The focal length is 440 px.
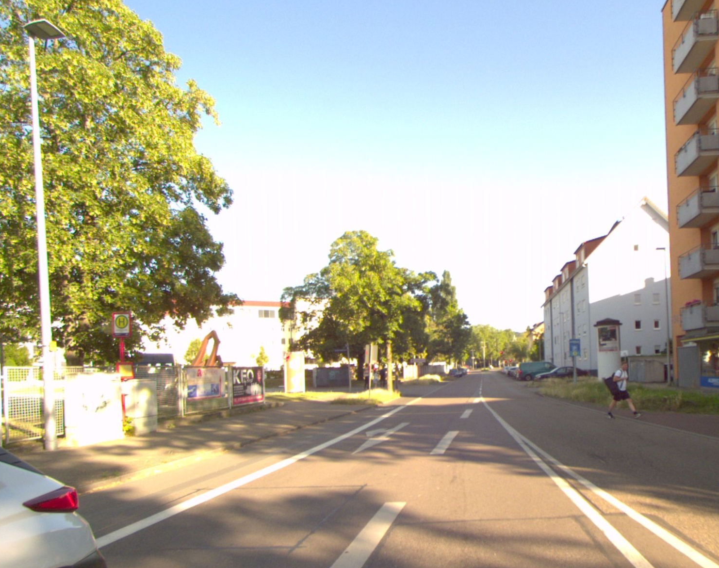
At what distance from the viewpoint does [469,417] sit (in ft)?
45.7

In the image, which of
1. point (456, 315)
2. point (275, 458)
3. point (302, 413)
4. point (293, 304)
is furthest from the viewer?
point (456, 315)

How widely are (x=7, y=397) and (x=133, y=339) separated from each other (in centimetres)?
332

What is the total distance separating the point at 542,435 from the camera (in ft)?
31.3

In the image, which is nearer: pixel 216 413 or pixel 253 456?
pixel 253 456

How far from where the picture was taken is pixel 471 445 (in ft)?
28.8

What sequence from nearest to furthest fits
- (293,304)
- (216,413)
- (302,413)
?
(216,413)
(302,413)
(293,304)

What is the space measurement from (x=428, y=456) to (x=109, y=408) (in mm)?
7830

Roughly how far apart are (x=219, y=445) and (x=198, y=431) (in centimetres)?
285

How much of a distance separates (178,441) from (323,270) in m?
33.4

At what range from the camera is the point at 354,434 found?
39.6ft

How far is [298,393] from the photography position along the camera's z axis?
2762 centimetres

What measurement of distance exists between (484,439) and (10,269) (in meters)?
12.3

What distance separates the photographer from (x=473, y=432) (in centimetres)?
1064

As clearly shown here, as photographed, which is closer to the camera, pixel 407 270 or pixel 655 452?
pixel 655 452

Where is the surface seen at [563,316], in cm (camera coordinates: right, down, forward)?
(2925, 413, 5917)

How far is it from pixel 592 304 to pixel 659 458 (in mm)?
41377

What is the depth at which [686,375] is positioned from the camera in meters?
21.5

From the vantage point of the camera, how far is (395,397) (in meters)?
25.0

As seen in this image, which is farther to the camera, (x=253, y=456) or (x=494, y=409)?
(x=494, y=409)

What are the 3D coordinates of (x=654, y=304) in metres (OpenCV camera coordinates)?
(30.92, 1.61, 41.31)

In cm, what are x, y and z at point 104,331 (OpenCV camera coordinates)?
(-738, 161, 1539)

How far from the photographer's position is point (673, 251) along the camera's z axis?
2409 cm
